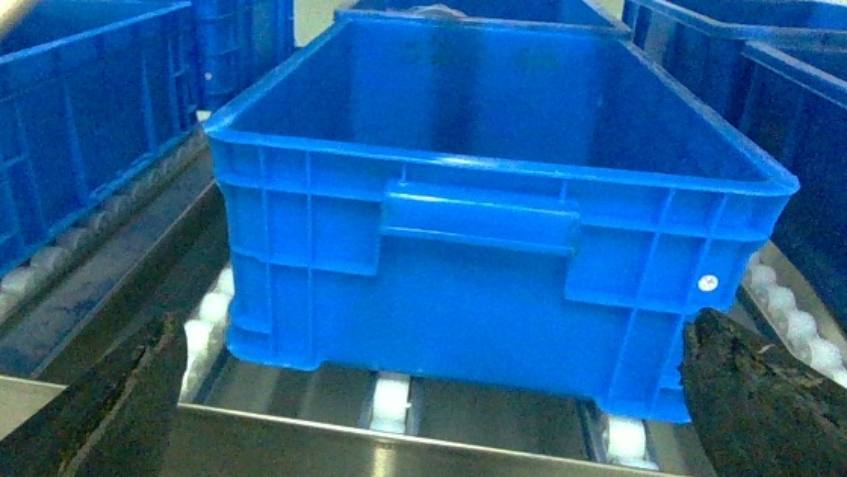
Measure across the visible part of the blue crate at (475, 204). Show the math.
True span ~ 29.8 cm
Opposite edges: (215, 168), (760, 245)
Span in the image = sqrt((760 - 215)**2 + (245 - 168)**2) = 550 px
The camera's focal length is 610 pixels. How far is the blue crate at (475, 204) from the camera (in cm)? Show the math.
Depth = focal length * true span / span in the image = 610 * 29.8 / 550 = 33.1 cm
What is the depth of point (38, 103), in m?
0.503
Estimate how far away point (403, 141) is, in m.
0.747
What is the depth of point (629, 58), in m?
0.620
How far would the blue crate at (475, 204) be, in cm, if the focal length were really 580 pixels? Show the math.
Depth = focal length * true span / span in the image = 580 * 29.8 / 550 = 31.4 cm
